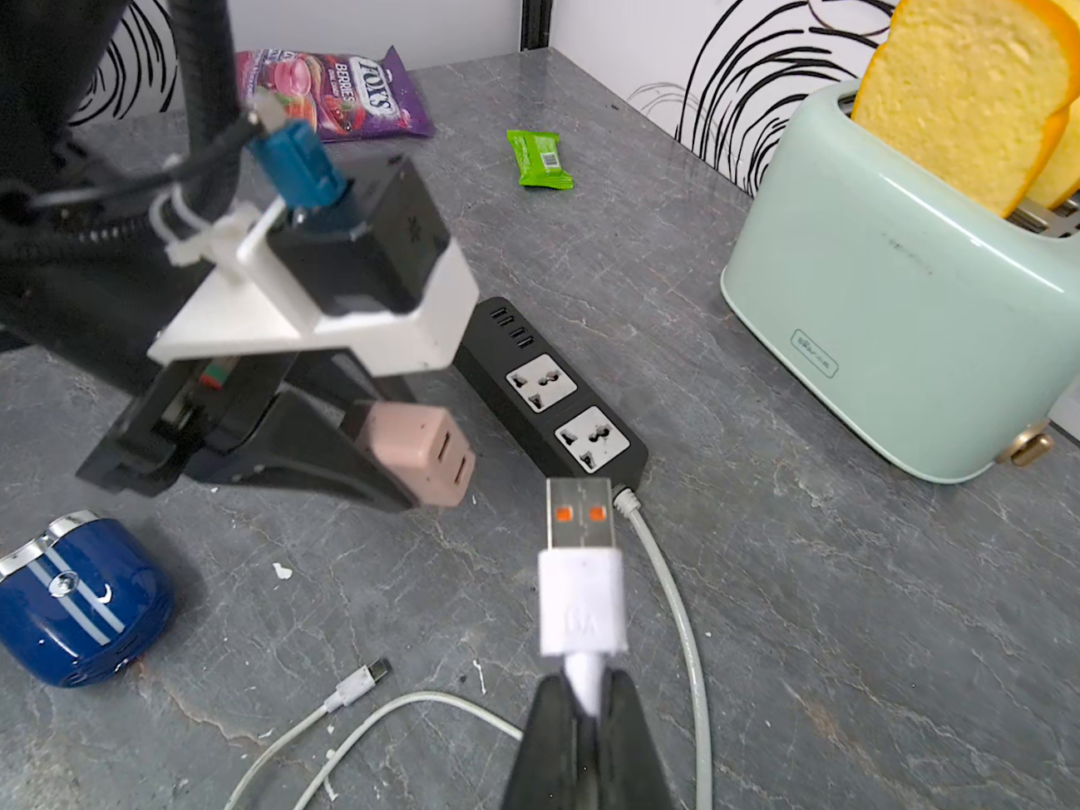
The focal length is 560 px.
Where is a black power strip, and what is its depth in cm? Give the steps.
Position in the image: (558, 417)
Edges: (514, 437), (580, 375)
Size in the image = √((580 - 514)² + (437 - 375)²) = 91 px
Actual size ≈ 5.5 cm
Distance = focal length × actual size / size in the image = 560 × 5.5 / 91 = 33.8 cm
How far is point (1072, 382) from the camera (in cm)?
30.3
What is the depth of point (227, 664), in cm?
26.5
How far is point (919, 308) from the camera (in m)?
0.32
